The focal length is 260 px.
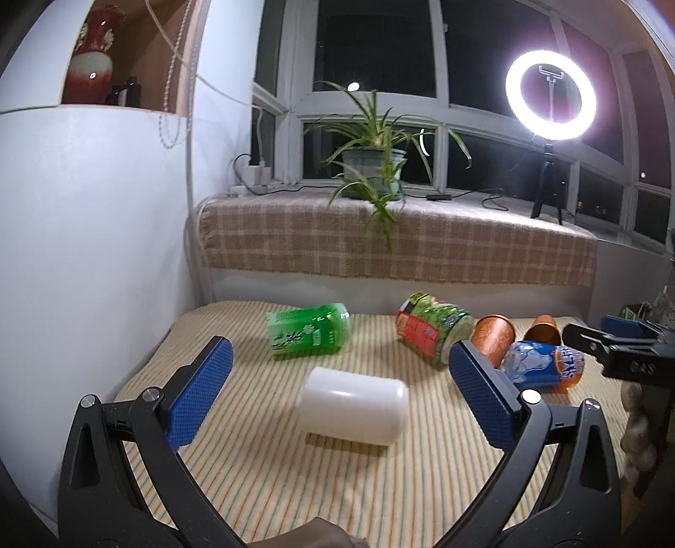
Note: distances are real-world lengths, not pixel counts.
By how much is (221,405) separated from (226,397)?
0.01 meters

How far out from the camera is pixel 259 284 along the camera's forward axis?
1.708 ft

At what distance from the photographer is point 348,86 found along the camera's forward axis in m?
1.01

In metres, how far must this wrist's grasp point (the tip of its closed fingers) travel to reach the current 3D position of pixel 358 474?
0.17

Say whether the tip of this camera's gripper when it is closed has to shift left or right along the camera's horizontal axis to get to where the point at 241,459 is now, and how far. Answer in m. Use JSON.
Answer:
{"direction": "left", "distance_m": 0.097}

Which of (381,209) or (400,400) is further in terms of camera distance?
(381,209)

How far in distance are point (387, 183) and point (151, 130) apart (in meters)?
0.43

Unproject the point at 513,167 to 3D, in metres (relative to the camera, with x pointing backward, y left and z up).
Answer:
(-1.067, -0.920, 0.525)

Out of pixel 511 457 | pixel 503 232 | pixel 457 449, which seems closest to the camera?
pixel 511 457

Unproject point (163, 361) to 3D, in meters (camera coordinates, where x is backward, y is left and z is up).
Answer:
(-0.305, 0.263, -0.142)

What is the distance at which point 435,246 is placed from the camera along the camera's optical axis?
45.5 centimetres

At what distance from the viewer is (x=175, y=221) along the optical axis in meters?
0.44

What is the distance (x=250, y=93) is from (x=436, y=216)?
66.4cm

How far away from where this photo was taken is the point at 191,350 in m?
0.34

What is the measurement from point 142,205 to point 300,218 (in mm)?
292

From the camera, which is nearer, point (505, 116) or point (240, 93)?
point (240, 93)

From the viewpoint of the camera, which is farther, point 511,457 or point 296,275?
point 296,275

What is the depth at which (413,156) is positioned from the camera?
112.3 centimetres

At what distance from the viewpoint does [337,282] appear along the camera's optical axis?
1.650 feet

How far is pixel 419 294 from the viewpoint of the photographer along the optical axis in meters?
0.39

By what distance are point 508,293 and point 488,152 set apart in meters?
0.95

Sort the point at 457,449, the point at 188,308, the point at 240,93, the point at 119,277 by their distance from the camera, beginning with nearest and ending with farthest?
the point at 457,449 < the point at 119,277 < the point at 188,308 < the point at 240,93

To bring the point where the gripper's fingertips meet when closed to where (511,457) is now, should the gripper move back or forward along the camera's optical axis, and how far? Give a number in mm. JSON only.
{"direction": "back", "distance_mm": 90}

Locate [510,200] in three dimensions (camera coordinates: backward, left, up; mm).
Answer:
(-1120, -905, 352)

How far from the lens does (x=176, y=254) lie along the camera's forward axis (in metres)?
0.45

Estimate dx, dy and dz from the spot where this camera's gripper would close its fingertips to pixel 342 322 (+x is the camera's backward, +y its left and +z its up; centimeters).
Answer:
(-22.7, -0.6, -4.3)

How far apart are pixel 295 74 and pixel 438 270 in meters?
1.13
